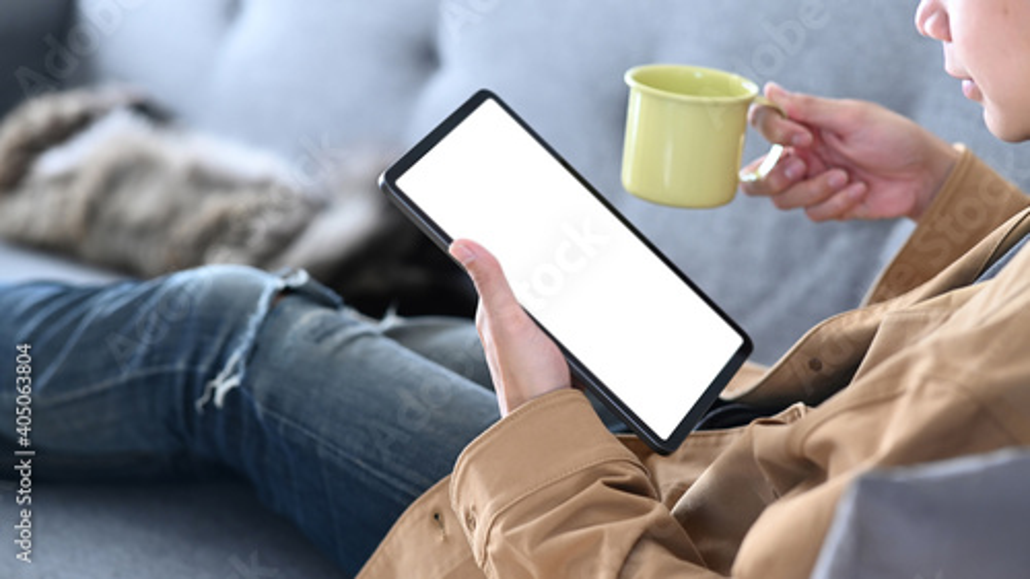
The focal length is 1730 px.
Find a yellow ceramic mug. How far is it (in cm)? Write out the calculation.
Position in the image: (687, 134)
Edges: (676, 205), (699, 66)
Apparent span = √((699 - 676)² + (205 - 66)²) = 141 px
Physical span ≈ 8.4 cm
Distance = focal length · physical span / apparent span = 1730 · 8.4 / 141 = 103.1 cm
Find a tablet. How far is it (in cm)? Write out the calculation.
Position in the image: (573, 268)
Edges: (433, 132), (713, 400)
Apparent span = √((713 - 433)² + (400 - 132)²) = 388 px
Physical span ≈ 22.2 cm
Distance = focal length · physical span / apparent span = 1730 · 22.2 / 388 = 99.0 cm
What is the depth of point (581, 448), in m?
0.878
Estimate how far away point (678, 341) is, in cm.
99.3
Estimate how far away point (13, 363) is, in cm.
112.4
